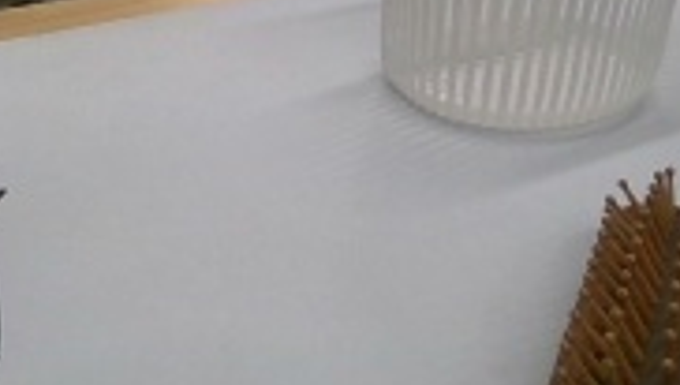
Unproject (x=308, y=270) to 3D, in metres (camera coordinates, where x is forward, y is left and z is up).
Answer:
(0.266, 0.011, -0.025)

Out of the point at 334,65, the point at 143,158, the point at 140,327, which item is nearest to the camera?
the point at 140,327

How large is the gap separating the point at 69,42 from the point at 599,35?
252 mm

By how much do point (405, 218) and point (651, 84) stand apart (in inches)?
5.71

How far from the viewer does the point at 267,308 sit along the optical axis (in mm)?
251

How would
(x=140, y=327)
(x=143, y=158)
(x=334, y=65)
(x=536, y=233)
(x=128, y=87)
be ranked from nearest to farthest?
1. (x=140, y=327)
2. (x=536, y=233)
3. (x=143, y=158)
4. (x=128, y=87)
5. (x=334, y=65)

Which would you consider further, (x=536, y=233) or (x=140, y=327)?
(x=536, y=233)

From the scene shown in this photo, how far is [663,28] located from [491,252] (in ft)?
0.446

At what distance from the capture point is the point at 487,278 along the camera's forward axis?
0.266 meters

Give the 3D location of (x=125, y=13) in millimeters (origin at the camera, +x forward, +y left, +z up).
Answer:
(480, 131, 109)

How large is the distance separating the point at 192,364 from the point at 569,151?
18.1 centimetres

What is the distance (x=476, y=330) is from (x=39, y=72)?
24.1 centimetres

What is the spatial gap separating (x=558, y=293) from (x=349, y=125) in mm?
120

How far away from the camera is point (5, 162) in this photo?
0.310m

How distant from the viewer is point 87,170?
308 millimetres

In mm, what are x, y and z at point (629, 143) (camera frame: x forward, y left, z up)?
(339, -118, 20)

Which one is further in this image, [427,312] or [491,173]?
[491,173]

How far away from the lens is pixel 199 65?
38.6 centimetres

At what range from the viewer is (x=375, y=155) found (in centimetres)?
32.4

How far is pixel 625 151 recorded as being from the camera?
0.335 meters

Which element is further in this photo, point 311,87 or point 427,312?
point 311,87

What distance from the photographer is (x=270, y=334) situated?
241mm

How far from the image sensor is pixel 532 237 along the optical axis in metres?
0.284
